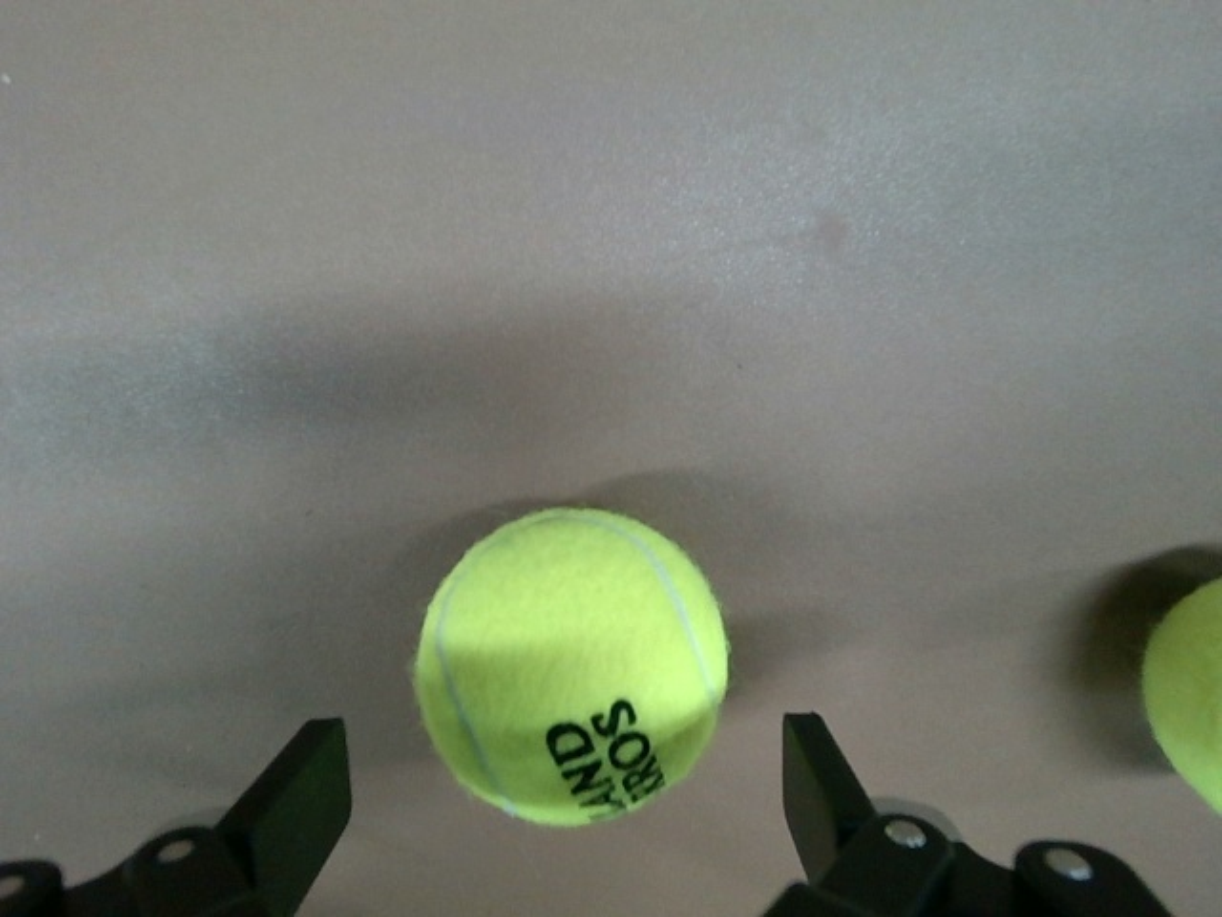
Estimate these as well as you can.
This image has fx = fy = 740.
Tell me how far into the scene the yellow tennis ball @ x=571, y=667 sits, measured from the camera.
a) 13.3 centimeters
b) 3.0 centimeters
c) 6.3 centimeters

a) 13.3 centimeters

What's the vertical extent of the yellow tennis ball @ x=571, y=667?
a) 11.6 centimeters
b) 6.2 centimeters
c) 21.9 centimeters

b) 6.2 centimeters

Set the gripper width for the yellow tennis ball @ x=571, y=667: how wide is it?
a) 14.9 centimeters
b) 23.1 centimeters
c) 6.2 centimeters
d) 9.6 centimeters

c) 6.2 centimeters

